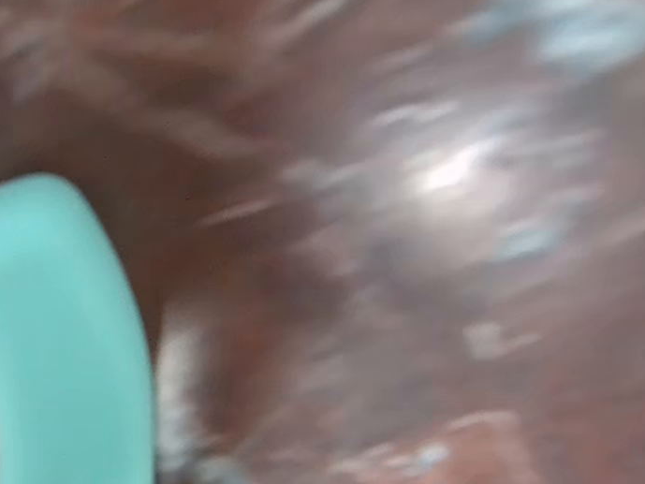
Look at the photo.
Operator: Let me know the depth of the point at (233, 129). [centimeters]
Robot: 5.8 cm
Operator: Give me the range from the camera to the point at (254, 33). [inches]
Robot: 2.1 in
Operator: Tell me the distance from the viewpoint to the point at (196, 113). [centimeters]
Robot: 5.7 cm
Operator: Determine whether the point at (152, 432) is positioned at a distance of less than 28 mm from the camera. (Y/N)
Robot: N
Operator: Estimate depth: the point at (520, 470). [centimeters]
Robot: 8.8 cm
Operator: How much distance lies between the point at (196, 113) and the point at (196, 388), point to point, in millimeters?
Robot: 31 mm
